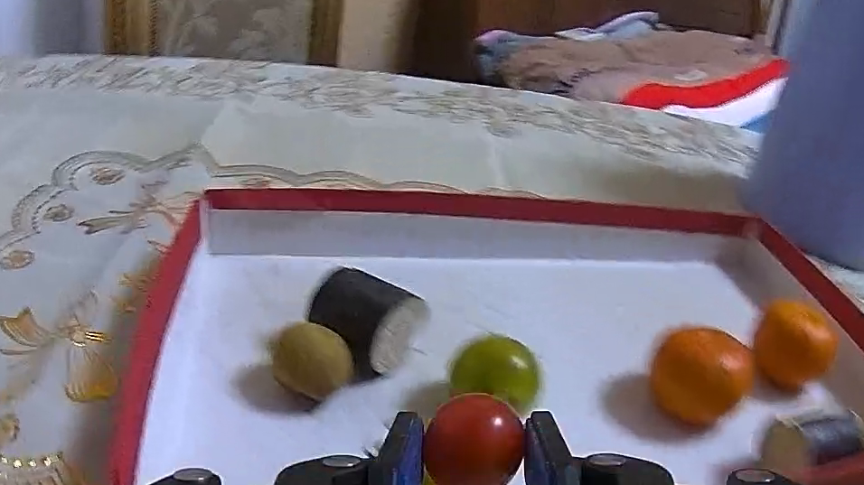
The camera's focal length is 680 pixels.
If I stand where the camera is, which way do I move my hand to go from the red cherry tomato seen at (476, 433) to the yellow-green fruit seen at (310, 357), left or right?
(1) right (2) left

2

Counting sideways only, which of the red cherry tomato seen at (476, 433) or the yellow-green fruit seen at (310, 357) sits farther from the left side of the frame?
(1) the yellow-green fruit (2) the red cherry tomato

2

